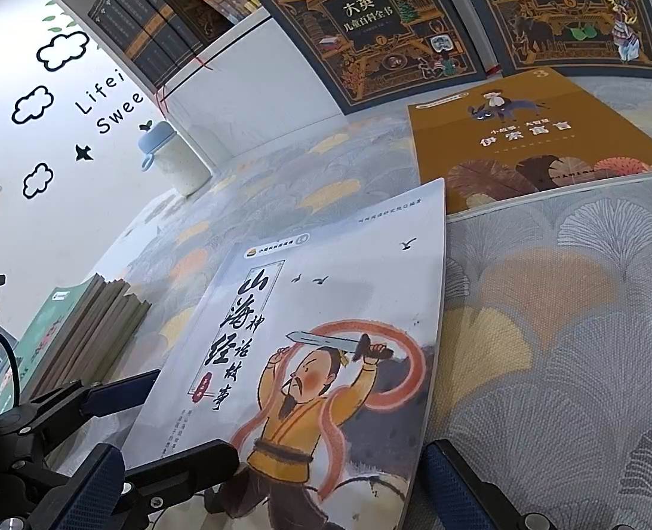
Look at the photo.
How much farther from the viewer is the brown book at x=535, y=141 than the white storybook at x=314, y=398?
Answer:
roughly 6.3 cm
How much farther from the viewer is point x=6, y=101 than point x=368, y=520?
Answer:
roughly 101.2 cm
How much farther from the viewer is point x=30, y=146 than point x=260, y=204?
Answer:
roughly 86.6 cm
